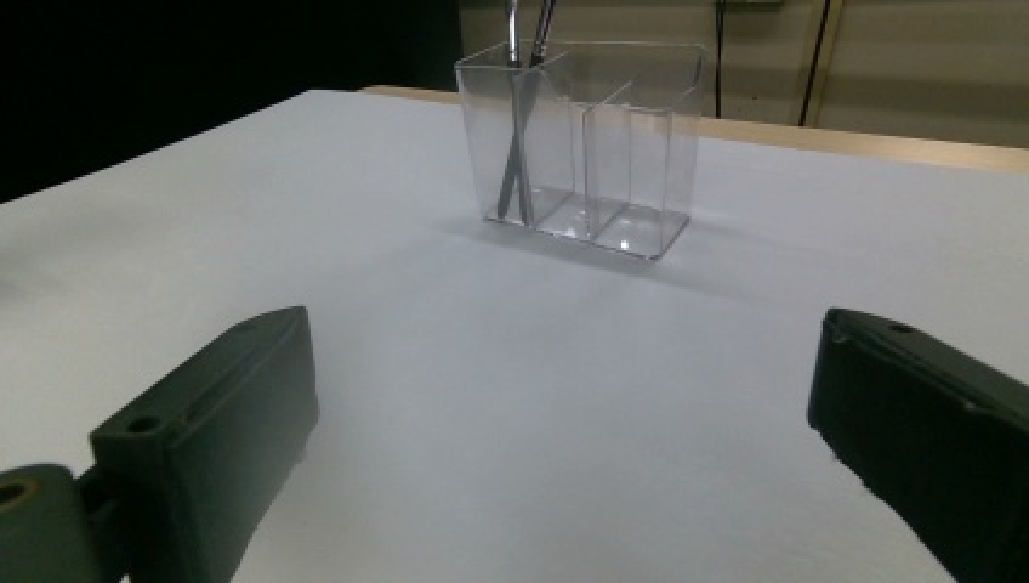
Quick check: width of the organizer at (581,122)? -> 131 mm
